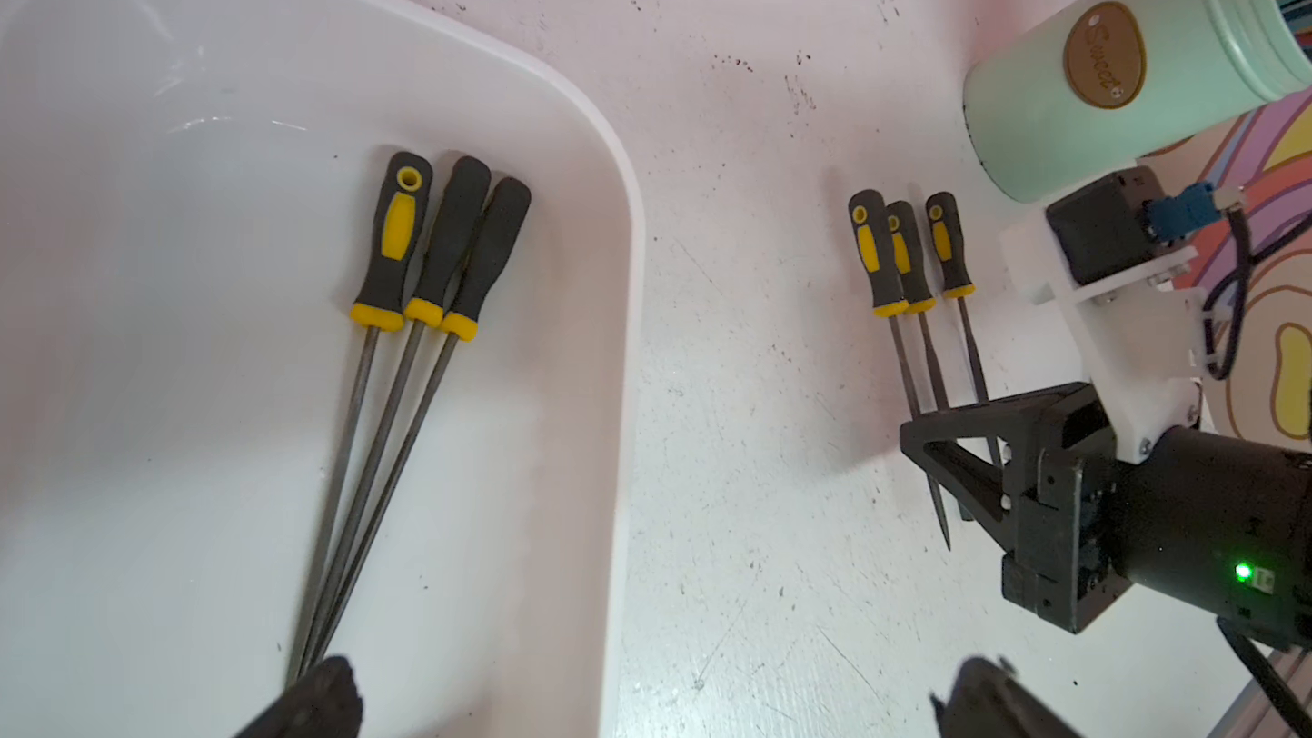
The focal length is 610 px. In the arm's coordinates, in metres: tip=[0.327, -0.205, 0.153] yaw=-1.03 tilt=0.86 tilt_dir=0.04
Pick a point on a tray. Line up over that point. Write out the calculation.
Tray: pixel (50, 522)
Where the gripper would land: (455, 599)
Offset right in the picture ≈ -0.112 m
Offset up in the picture ≈ 0.025 m
Picture right, in the arm's axes = (cos(yaw), sin(yaw)) = (cos(-1.03), sin(-1.03)) = (0.515, -0.857)
Picture up, in the arm's axes = (-sin(yaw), cos(yaw)) = (0.857, 0.515)
Move = offset right * picture right + offset up * picture up = -0.112 * (0.515, -0.857) + 0.025 * (0.857, 0.515) = (-0.036, 0.109) m
Goal = tip + move = (0.327, -0.205) + (-0.036, 0.109) = (0.291, -0.096) m
Distance to move = sqrt((-0.036)^2 + 0.109^2) = 0.115 m
Lined up before the move (within 0.02 m)? 0.115 >= 0.02, so no
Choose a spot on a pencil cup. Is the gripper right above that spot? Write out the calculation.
Pencil cup: pixel (1170, 52)
Where the gripper would land: (455, 599)
Offset right in the picture ≈ 0.337 m
Offset up in the picture ≈ 0.257 m
Picture right, in the arm's axes = (cos(yaw), sin(yaw)) = (cos(-1.03), sin(-1.03)) = (0.515, -0.857)
Picture up, in the arm's axes = (-sin(yaw), cos(yaw)) = (0.857, 0.515)
Move = offset right * picture right + offset up * picture up = 0.337 * (0.515, -0.857) + 0.257 * (0.857, 0.515) = (0.394, -0.156) m
Goal = tip + move = (0.327, -0.205) + (0.394, -0.156) = (0.721, -0.361) m
Distance to move = sqrt(0.394^2 + (-0.156)^2) = 0.424 m
Lined up (within 0.02 m)? 0.424 >= 0.02, so no
